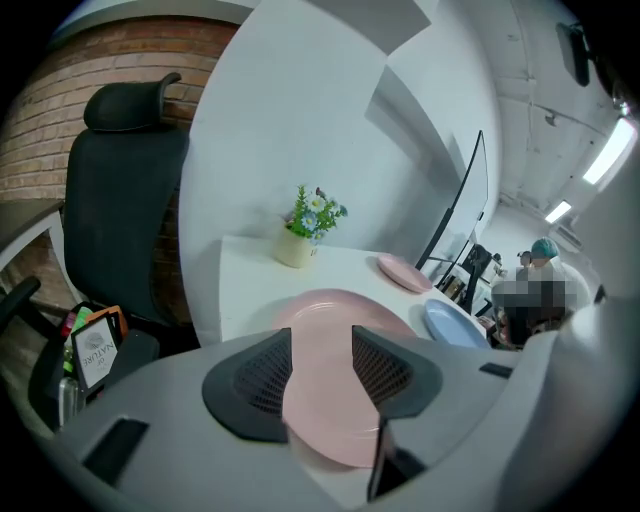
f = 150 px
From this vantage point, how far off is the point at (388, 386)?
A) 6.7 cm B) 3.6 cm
A)

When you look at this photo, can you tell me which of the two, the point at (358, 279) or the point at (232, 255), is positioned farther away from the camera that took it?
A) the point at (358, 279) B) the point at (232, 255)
A)

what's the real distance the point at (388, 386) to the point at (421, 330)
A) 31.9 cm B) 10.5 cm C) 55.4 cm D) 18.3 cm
A)

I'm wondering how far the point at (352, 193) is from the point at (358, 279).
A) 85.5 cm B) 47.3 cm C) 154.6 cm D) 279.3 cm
B)

